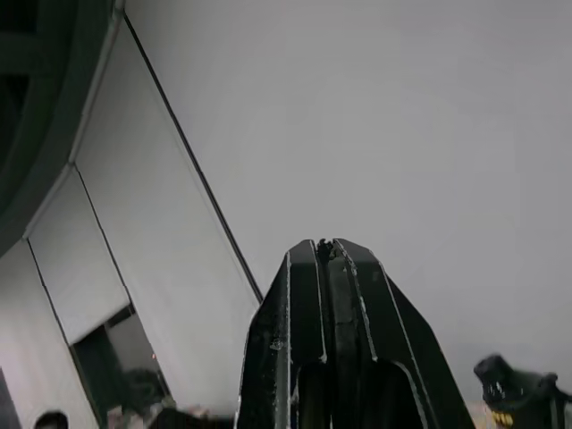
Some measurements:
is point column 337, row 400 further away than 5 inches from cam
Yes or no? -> No.
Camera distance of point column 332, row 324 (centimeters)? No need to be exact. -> That's 7 centimeters.
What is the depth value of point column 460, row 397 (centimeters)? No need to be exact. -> Around 6 centimeters.
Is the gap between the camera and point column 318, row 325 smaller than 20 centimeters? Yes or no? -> Yes.
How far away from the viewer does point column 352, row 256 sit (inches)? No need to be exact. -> Approximately 3 inches.
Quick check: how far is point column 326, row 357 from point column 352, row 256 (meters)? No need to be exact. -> roughly 0.03 meters
